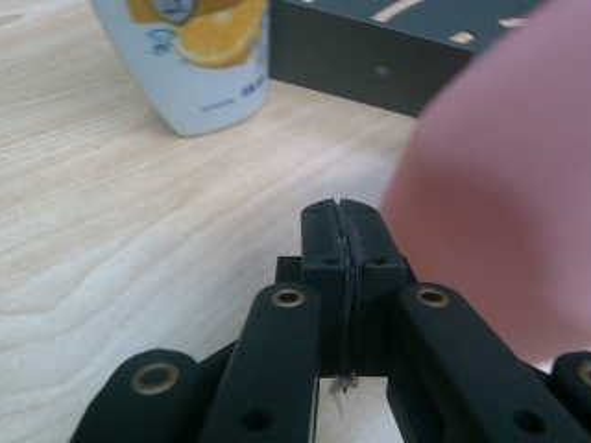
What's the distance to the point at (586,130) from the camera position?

around 7.1 centimeters

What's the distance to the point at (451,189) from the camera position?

around 9.2 centimeters

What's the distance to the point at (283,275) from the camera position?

around 9.1 centimeters

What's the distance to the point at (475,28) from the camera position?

around 22.5 centimeters

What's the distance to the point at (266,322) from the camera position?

around 6.8 centimeters

